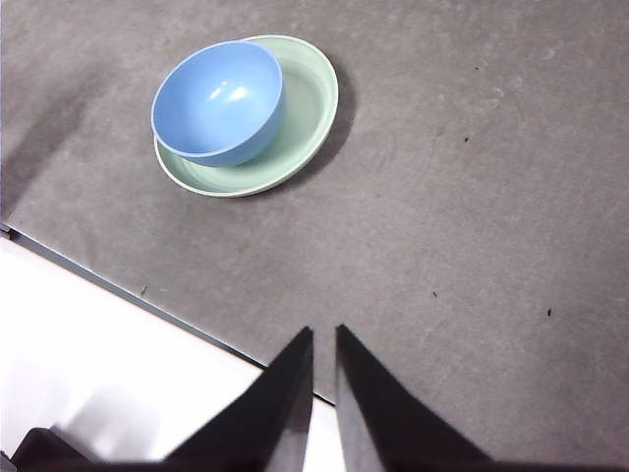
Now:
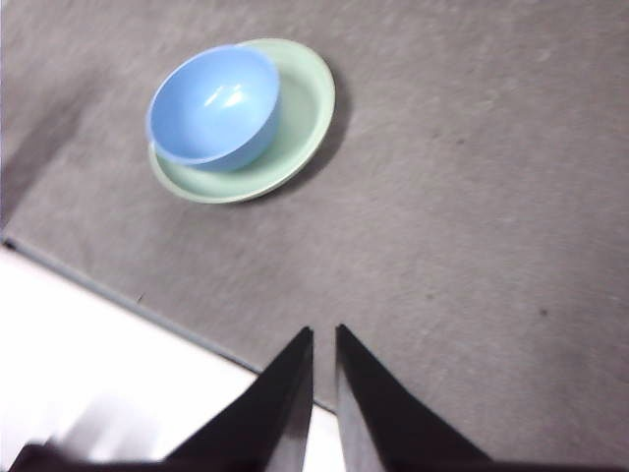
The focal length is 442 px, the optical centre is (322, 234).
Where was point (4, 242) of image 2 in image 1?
[6, 232]
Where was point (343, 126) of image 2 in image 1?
[347, 122]
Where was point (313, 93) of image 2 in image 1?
[318, 89]
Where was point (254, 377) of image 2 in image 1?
[256, 372]
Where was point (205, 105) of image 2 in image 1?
[210, 99]
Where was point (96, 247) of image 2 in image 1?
[99, 240]
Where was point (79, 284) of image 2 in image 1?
[81, 277]
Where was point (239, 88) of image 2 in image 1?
[243, 82]
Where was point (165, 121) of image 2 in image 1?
[170, 114]
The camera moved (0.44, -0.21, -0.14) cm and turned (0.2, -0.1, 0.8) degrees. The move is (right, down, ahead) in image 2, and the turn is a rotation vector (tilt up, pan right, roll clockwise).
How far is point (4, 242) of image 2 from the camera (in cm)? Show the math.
In image 1: (6, 232)
Lens distortion: small
With the camera's turn undone = (6, 232) rotated by (-0.2, 0.1, -0.8) degrees = (7, 238)
Disparity in y = 238 − 242 = -4 px, too small to triangulate
Depth ≈ 49.8 cm
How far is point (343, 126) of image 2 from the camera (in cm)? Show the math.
In image 1: (347, 122)
Lens distortion: small
With the camera's turn undone = (347, 122) rotated by (-0.2, 0.1, -0.8) degrees = (346, 123)
Disparity in x = 346 − 343 = 3 px, too small to triangulate
Depth ≈ 44.8 cm
